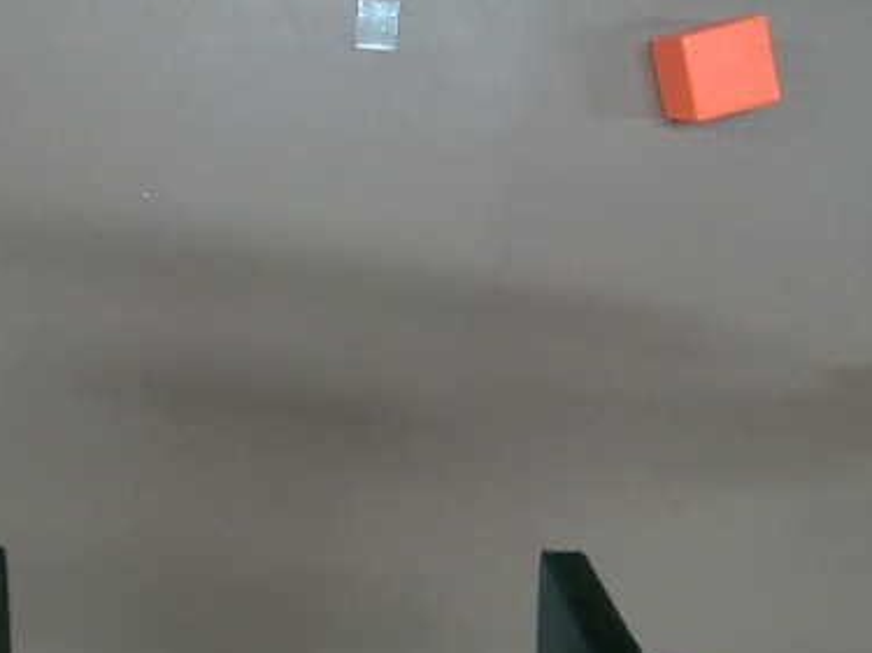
[INFO] TCP correction for the orange cube: 22.2 cm to the right / 12.1 cm up
[INFO] gripper advance to level with the orange cube: 34.6 cm
